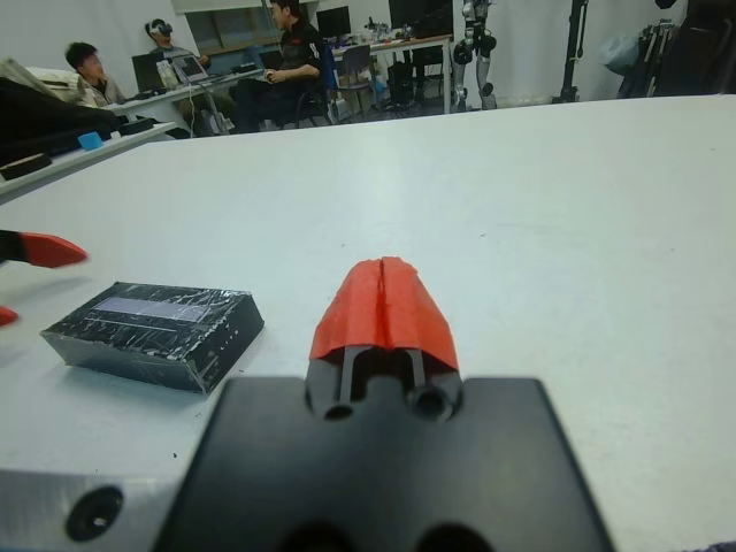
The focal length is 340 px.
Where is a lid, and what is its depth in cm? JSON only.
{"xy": [155, 331], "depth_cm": 18.3}
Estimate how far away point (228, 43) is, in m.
2.905
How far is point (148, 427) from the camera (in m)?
0.164
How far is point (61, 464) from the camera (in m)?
0.153
